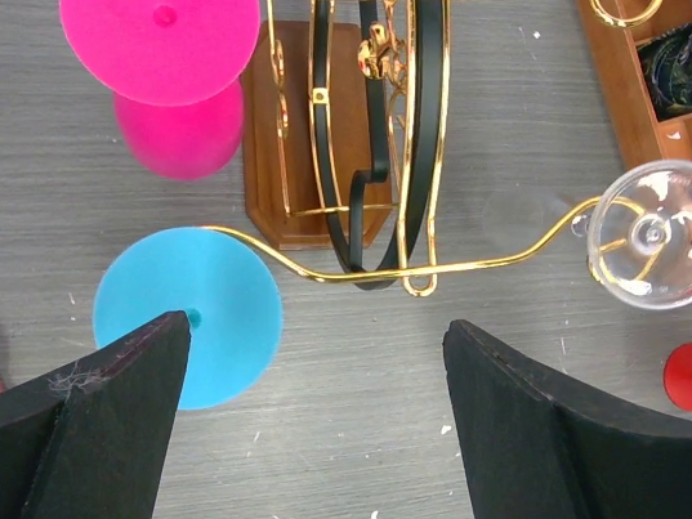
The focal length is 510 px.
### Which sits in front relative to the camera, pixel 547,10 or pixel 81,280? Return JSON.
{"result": "pixel 81,280"}

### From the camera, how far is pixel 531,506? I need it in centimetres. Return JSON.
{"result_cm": 8.9}

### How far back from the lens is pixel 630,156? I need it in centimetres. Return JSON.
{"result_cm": 55.3}

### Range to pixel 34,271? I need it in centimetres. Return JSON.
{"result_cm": 42.1}

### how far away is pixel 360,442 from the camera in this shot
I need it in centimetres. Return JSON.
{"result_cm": 47.9}

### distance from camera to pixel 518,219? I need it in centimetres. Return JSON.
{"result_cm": 53.0}

